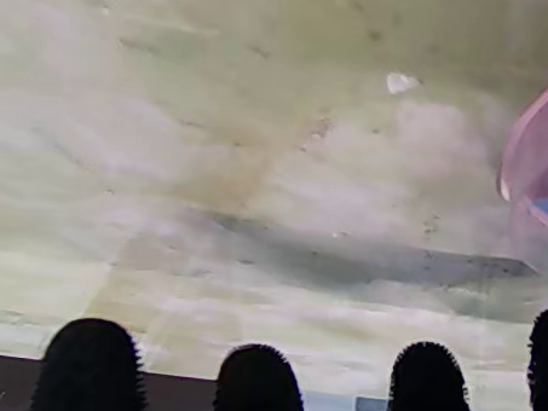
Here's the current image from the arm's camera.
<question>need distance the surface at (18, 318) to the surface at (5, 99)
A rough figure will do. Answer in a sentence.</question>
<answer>The estimated distance from the surface at (5, 99) to the surface at (18, 318) is 16 centimeters.</answer>
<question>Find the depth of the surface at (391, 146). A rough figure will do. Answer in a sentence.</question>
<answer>The estimated depth of the surface at (391, 146) from the camera is 13 centimeters.</answer>
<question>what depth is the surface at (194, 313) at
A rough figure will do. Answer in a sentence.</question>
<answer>Measured from the camera, the surface at (194, 313) is 25 centimeters away.</answer>
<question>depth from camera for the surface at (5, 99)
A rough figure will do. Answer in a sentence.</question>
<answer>The distance between the lens and the surface at (5, 99) is 14 centimeters.</answer>
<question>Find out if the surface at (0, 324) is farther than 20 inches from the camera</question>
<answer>nope</answer>
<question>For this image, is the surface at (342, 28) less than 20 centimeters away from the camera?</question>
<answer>yep</answer>
